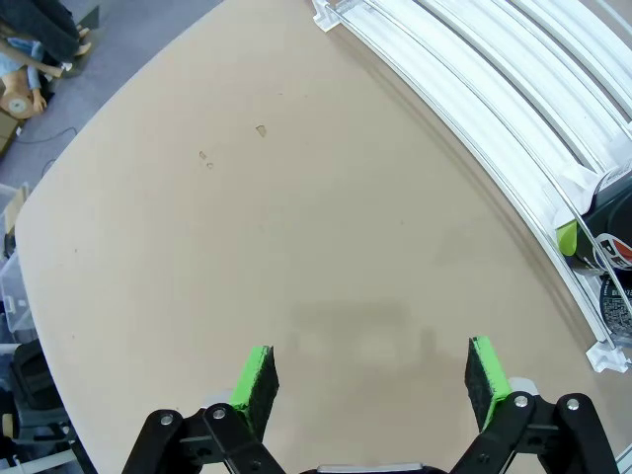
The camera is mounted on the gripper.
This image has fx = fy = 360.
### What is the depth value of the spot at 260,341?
263 mm

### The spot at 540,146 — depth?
222 mm

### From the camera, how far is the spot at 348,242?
257 mm

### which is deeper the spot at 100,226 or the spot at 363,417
the spot at 100,226

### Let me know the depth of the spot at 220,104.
307 mm

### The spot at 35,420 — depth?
1038 mm

